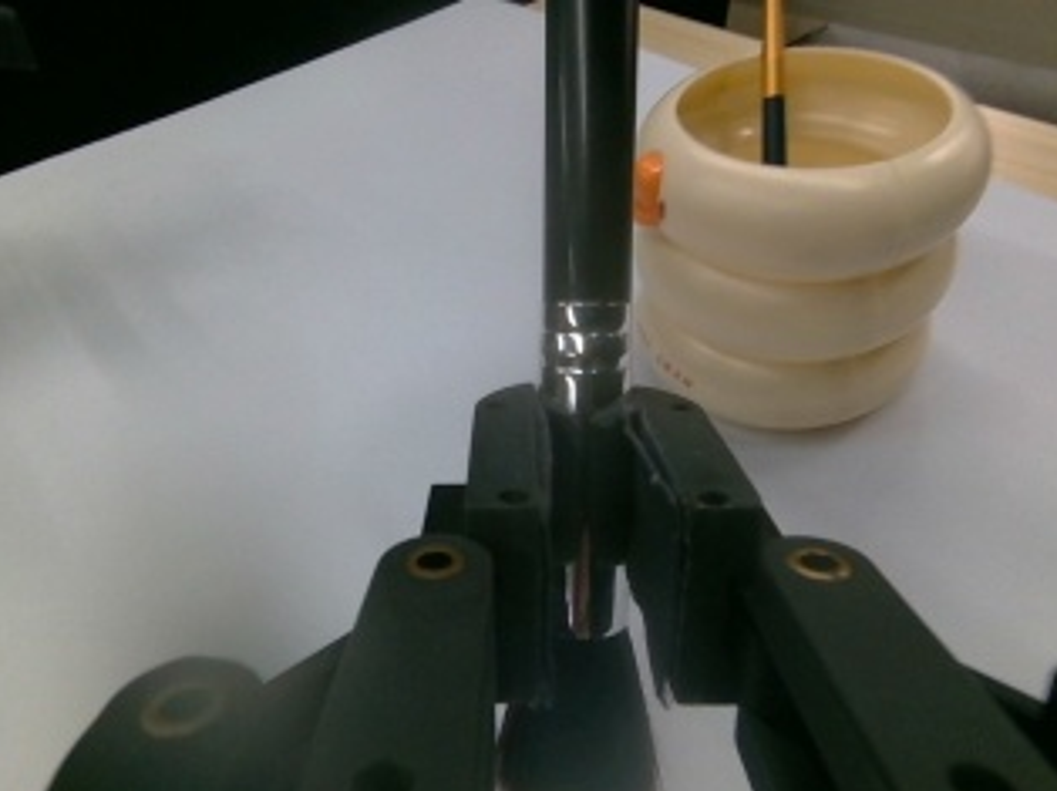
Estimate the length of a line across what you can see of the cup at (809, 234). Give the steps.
True size ~ 12.5 cm
Opposite edges: (803, 426), (816, 49)
Size in pixels = sqrt((816 - 803)**2 + (426 - 49)**2) = 377 px
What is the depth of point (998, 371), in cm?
26.3
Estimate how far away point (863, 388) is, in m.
0.24
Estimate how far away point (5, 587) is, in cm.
25.6
